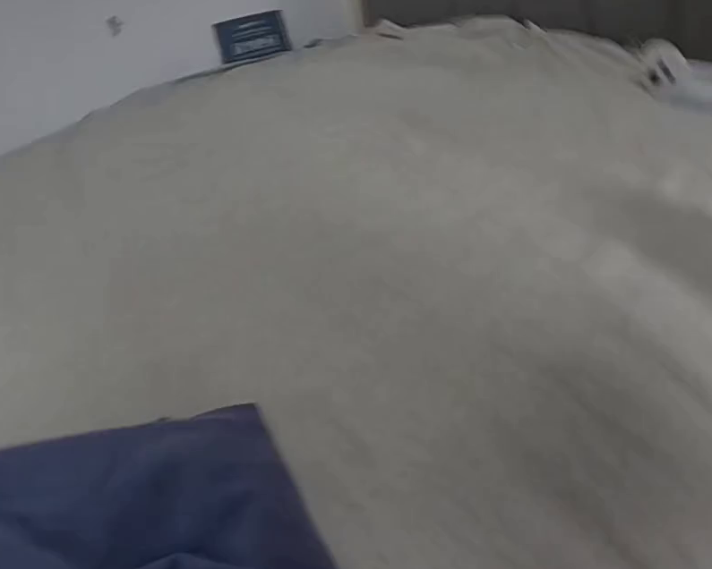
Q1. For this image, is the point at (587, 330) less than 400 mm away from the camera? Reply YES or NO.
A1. YES

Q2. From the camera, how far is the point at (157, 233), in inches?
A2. Approx. 12.5 in

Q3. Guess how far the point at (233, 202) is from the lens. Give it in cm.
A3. Approx. 34.4 cm

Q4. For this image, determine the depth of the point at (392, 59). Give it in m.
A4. Approx. 0.731 m

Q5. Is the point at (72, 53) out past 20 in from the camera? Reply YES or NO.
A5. YES

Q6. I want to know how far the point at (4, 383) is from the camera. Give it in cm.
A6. Approx. 20.0 cm

